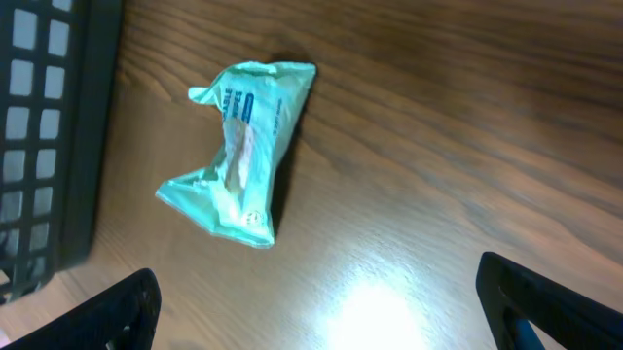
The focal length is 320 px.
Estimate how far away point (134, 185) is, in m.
0.30
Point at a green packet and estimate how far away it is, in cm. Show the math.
Pixel: (221, 194)
Edges: (211, 233), (253, 62)
Size in pixels = sqrt((253 - 211)^2 + (233 - 62)^2) = 176 px
Actual size ≈ 11.1 cm
Distance from the camera = focal length * actual size / size in pixels = 320 * 11.1 / 176 = 20.2 cm
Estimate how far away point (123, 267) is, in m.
0.32
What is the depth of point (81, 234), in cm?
33.2
